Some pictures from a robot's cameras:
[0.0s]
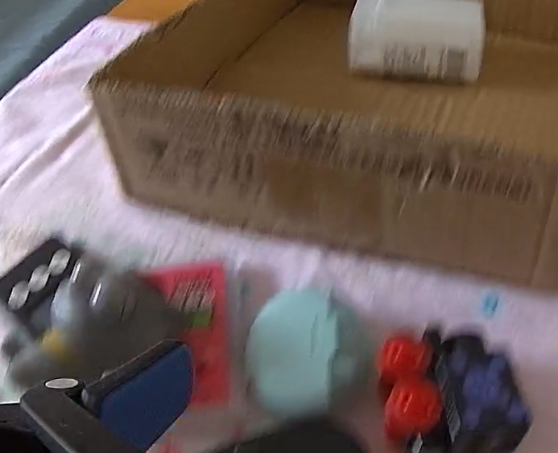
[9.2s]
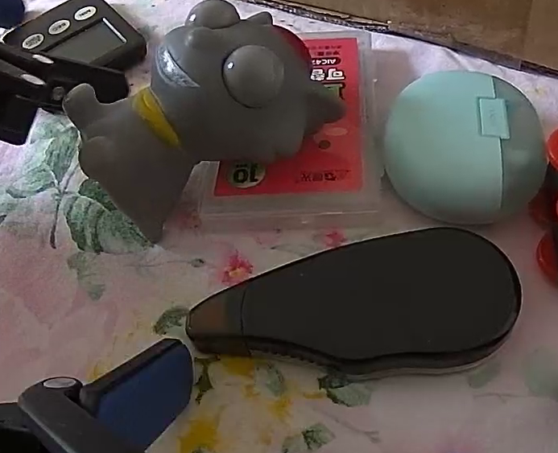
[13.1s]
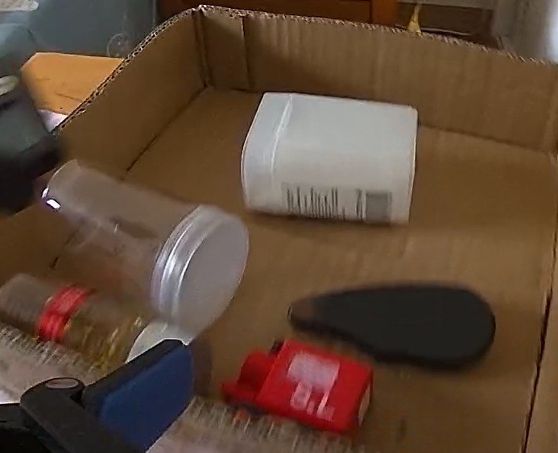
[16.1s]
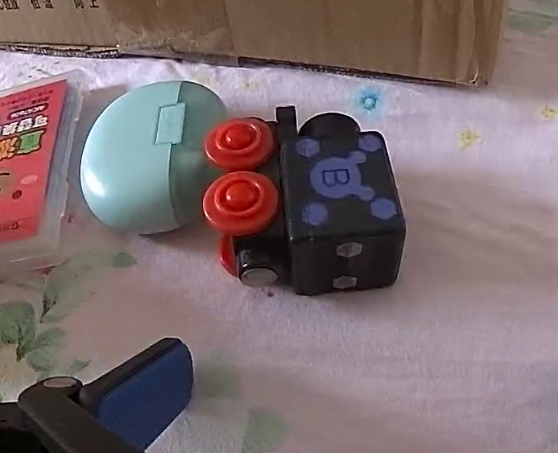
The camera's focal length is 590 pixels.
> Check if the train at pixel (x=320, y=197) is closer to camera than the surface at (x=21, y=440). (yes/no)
No.
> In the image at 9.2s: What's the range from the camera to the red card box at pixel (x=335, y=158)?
18 cm.
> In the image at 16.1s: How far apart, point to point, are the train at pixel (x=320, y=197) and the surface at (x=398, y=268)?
3 cm.
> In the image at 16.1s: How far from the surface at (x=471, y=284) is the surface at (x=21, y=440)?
12 cm.
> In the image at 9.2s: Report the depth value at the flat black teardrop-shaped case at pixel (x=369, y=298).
15 cm.
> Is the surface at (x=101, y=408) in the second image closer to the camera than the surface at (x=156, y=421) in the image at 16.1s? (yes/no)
Yes.
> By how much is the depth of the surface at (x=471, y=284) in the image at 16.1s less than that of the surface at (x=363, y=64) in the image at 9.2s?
6 cm.
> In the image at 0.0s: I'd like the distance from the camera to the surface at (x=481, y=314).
26 cm.
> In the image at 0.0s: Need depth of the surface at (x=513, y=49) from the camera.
40 cm.
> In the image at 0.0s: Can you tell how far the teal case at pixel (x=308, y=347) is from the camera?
23 cm.
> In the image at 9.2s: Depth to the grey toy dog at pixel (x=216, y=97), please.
16 cm.
